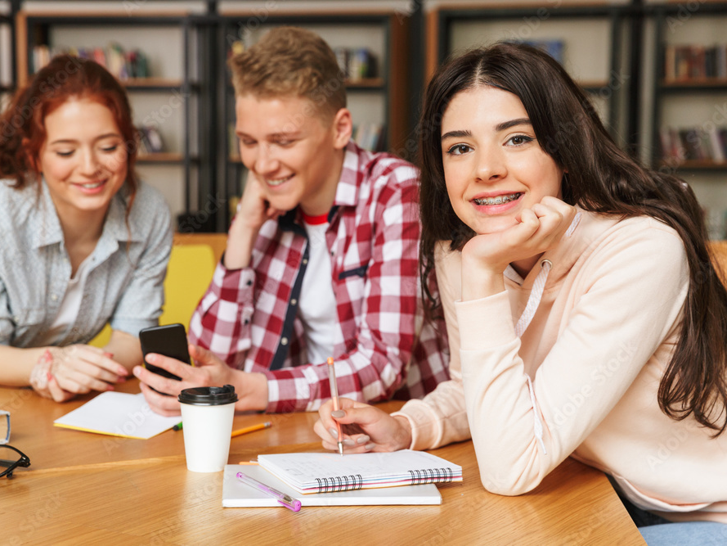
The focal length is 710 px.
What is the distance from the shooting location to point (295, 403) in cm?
131

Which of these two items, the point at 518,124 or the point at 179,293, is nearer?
the point at 518,124

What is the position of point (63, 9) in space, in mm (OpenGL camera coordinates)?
(-2243, 1968, -5285)

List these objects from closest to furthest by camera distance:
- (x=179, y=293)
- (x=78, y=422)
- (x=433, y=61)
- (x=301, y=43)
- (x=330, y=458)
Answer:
1. (x=330, y=458)
2. (x=78, y=422)
3. (x=301, y=43)
4. (x=179, y=293)
5. (x=433, y=61)

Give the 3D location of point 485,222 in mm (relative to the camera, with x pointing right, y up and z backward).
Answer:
(187, 78, -1093)

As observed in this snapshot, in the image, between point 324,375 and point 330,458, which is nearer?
point 330,458

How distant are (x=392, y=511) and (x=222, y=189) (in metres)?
4.45

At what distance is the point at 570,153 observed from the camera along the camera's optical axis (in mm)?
1083

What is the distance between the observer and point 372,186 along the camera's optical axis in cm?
162

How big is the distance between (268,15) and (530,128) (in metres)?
4.10

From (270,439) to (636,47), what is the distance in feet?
14.3

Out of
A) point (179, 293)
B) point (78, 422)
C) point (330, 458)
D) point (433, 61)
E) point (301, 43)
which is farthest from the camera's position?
point (433, 61)

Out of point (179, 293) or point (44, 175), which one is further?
point (179, 293)

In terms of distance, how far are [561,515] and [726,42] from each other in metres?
4.70

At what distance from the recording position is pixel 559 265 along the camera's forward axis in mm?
1088

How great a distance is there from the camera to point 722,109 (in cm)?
467

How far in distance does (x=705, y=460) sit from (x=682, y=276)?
284mm

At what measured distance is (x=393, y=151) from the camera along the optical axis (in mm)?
4693

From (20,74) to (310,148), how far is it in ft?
13.9

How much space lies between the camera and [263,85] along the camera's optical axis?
1.53 metres

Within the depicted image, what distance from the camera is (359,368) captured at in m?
1.37

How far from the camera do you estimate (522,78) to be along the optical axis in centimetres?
107

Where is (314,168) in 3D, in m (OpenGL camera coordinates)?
(-0.11, 0.24, -1.60)
